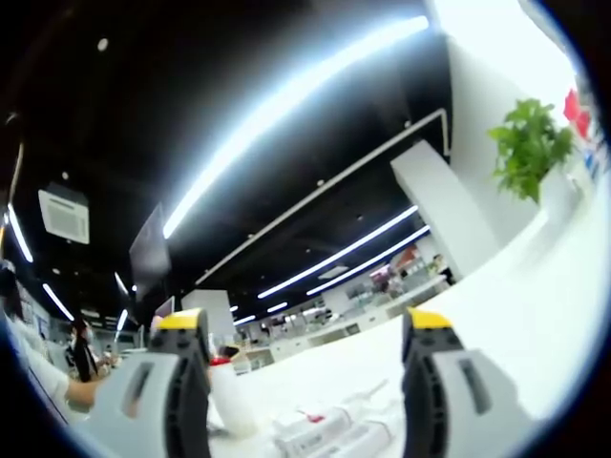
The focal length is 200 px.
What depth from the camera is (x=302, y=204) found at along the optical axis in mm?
3034

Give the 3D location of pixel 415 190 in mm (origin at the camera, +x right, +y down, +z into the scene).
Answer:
(1595, -516, 2510)

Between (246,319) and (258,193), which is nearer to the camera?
(258,193)

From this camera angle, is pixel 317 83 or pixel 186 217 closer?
pixel 317 83

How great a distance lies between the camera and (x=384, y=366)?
29.3cm

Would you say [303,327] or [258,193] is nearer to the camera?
[258,193]

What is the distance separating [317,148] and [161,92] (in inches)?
78.63

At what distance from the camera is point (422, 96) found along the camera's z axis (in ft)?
6.802

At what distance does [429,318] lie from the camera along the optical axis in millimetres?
72

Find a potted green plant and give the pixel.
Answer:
(532, 143)

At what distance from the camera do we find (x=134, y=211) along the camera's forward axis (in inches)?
79.83

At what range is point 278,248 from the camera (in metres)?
4.172

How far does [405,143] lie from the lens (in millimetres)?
2724

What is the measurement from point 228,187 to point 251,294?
3.917m

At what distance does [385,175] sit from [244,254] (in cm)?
307.1

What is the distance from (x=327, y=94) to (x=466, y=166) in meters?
2.843

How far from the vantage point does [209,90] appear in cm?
137.8

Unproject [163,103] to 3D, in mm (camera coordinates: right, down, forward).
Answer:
(-1337, -1169, 1265)
